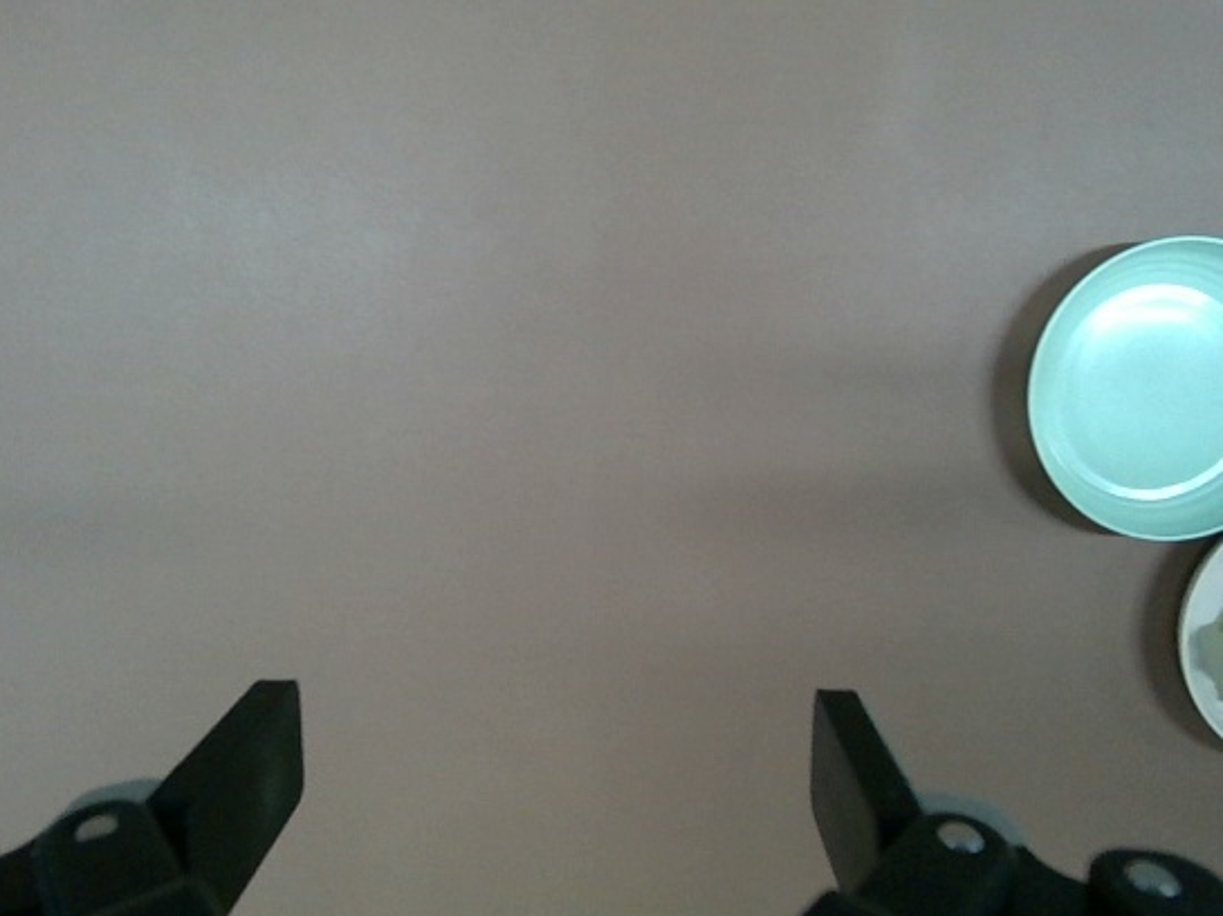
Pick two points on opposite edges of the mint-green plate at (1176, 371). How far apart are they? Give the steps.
Real size ≈ 19.7 cm
Edges: (1175, 239), (1175, 537)
Apparent size = 537 − 239 = 298 px
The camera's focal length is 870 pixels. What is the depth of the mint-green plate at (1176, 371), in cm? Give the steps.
Depth = focal length × real size ÷ apparent size = 870 × 19.7 ÷ 298 = 57.5 cm
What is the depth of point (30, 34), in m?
0.54
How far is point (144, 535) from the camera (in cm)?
57.8
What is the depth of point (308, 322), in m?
0.56
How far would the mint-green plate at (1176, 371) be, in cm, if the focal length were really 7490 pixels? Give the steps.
Depth = focal length × real size ÷ apparent size = 7490 × 19.7 ÷ 298 = 495.1 cm
